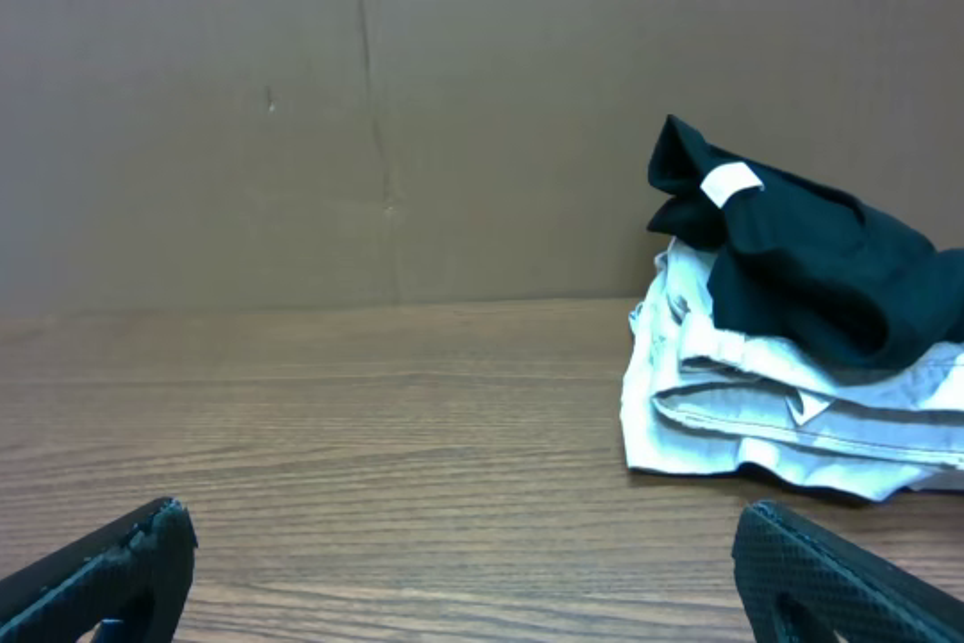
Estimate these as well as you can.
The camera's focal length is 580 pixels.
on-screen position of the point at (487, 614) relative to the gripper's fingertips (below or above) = below
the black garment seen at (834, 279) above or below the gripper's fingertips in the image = above
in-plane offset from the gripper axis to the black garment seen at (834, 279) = 0.190 m right and 0.033 m down
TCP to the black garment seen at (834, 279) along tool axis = 0.207 m
